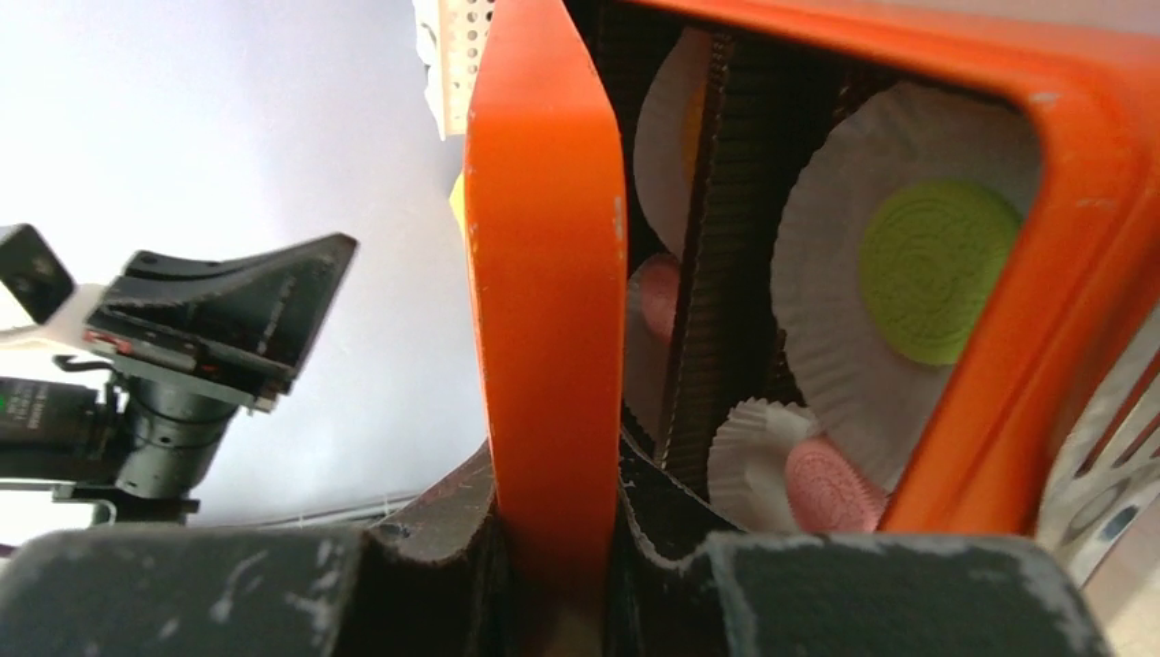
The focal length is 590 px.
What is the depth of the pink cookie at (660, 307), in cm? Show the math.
Real size ≈ 4.2 cm
Endpoints: (660, 256), (660, 338)
Apparent size = 338 - 256 = 82 px
Depth = focal length * real size / apparent size = 590 * 4.2 / 82 = 30.2 cm
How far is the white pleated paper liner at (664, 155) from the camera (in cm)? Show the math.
Real size ≈ 8.4 cm
Endpoints: (654, 231), (680, 37)
Apparent size = sqrt((680 - 654)^2 + (231 - 37)^2) = 196 px
Depth = focal length * real size / apparent size = 590 * 8.4 / 196 = 25.3 cm
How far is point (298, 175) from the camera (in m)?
0.710
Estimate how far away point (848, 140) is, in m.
0.159
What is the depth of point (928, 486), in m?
0.129
